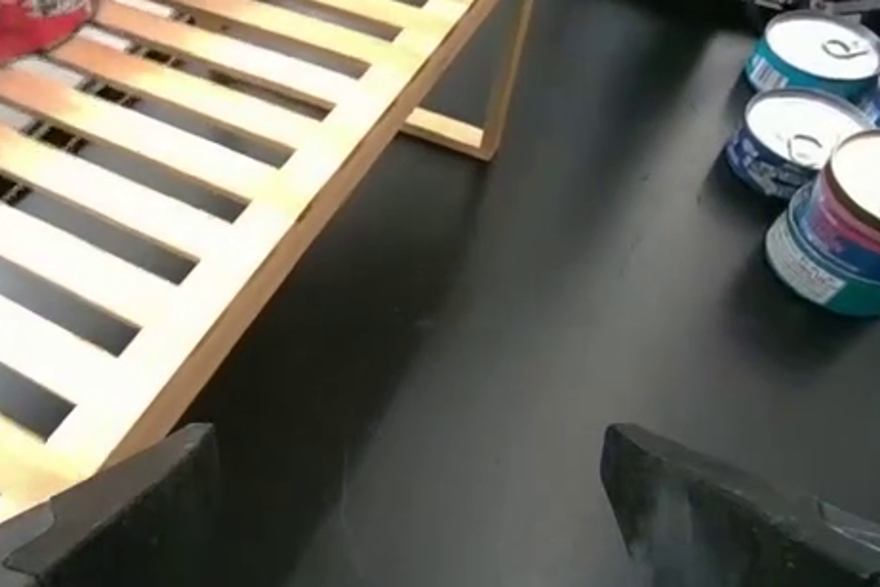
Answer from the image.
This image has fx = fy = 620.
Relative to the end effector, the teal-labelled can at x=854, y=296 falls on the right.
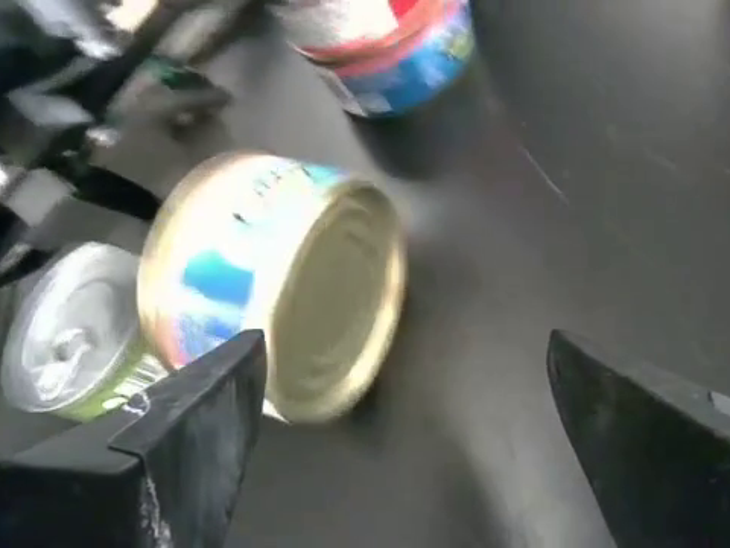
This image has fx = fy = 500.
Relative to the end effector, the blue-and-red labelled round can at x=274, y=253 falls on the left.
